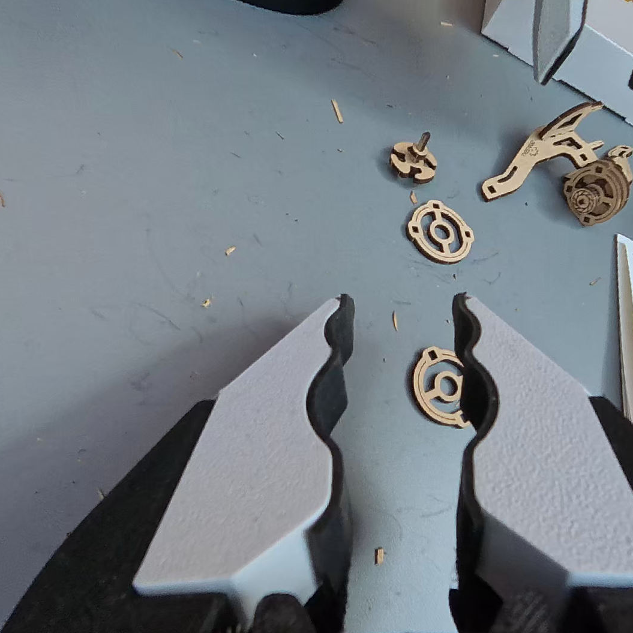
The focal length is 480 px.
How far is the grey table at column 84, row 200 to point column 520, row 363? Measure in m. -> 0.145 metres.
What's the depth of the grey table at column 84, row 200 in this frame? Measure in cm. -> 17.3 centimetres.
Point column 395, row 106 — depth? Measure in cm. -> 23.1 centimetres.
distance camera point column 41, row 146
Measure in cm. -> 17.8 centimetres.
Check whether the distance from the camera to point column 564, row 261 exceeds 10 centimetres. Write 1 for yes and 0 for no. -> 1
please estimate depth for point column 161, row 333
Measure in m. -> 0.161 metres.
